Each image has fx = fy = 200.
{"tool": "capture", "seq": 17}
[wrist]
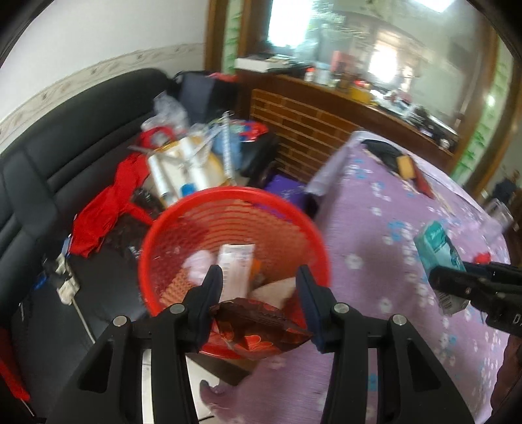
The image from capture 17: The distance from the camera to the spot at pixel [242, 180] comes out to 771 mm.
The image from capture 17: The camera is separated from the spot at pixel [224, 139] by 839 mm.
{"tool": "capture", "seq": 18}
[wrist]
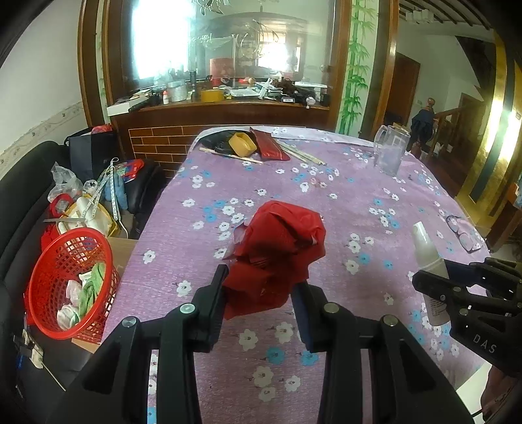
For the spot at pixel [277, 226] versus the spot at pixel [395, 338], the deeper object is the spot at pixel [277, 226].
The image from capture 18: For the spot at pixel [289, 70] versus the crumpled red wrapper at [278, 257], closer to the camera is the crumpled red wrapper at [278, 257].
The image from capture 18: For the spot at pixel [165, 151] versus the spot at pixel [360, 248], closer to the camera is the spot at pixel [360, 248].
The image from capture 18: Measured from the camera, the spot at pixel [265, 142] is 544 mm away.
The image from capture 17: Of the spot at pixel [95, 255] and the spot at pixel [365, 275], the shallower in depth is the spot at pixel [365, 275].
